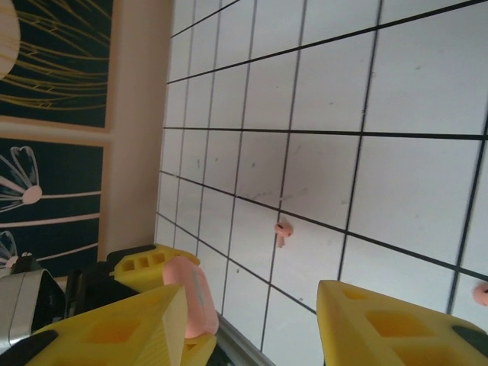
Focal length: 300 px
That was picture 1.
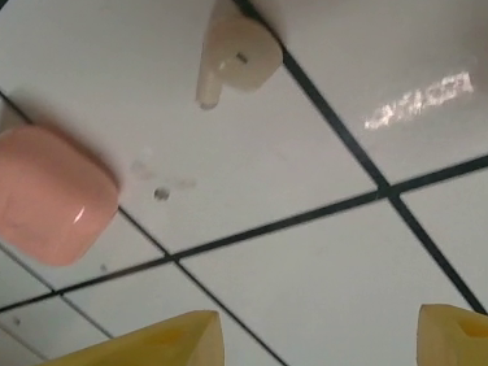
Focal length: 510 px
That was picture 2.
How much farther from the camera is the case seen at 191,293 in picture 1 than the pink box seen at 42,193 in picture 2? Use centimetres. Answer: 4.1 centimetres
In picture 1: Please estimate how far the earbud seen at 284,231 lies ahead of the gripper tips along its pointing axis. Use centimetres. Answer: 23.5 centimetres
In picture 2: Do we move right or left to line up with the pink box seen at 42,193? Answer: left
